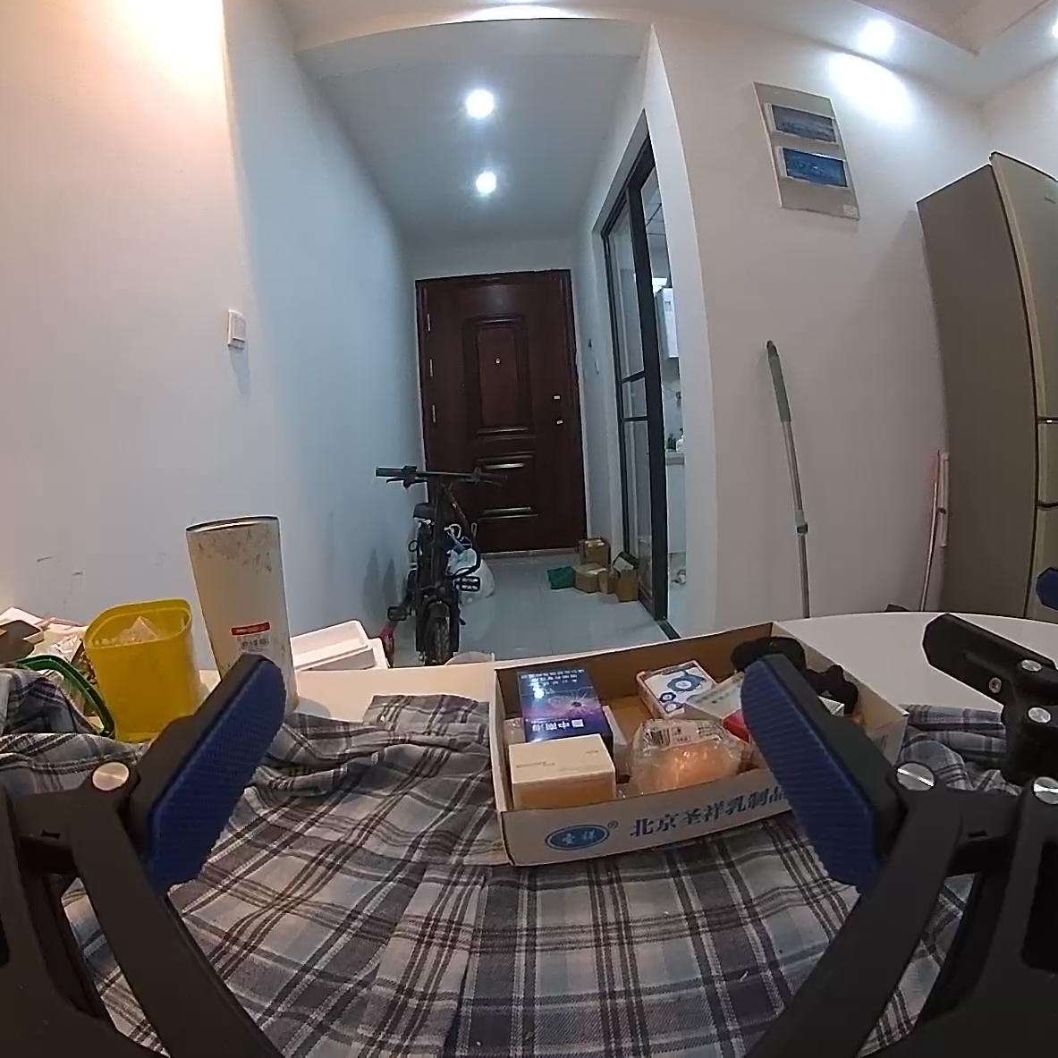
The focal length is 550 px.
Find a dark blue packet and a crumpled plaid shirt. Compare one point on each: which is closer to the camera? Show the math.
Dark blue packet: at (561, 699), depth ≈ 34.2 cm
Crumpled plaid shirt: at (372, 897), depth ≈ 21.6 cm
Comparison: 21.6 < 34.2
Closer: crumpled plaid shirt
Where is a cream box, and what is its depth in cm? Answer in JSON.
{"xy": [561, 772], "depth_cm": 25.0}
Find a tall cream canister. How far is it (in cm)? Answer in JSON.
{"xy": [241, 601], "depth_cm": 39.5}
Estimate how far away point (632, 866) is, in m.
0.236
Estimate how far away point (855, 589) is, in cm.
154.8
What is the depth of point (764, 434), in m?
1.500
